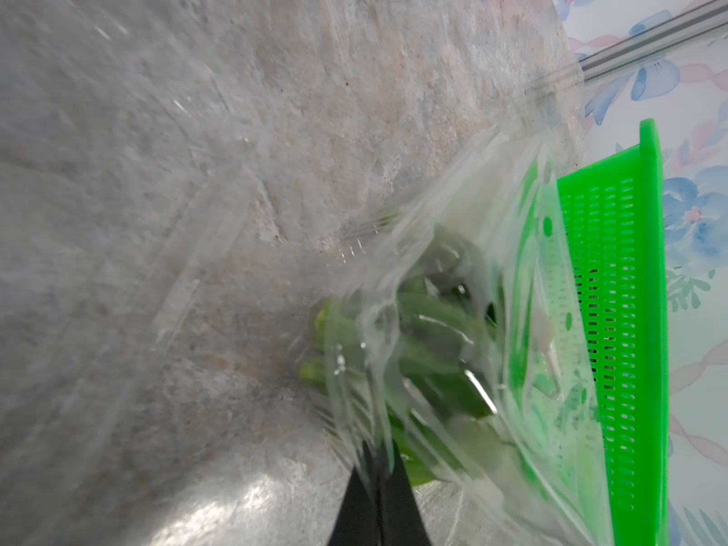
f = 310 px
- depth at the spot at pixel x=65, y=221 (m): 0.079
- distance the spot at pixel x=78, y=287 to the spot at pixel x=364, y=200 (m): 0.106
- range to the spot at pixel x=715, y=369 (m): 0.438
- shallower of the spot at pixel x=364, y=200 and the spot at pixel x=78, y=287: spot at pixel x=78, y=287
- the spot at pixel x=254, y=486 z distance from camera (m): 0.108
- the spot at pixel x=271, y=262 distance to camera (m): 0.115
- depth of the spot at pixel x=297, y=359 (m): 0.121
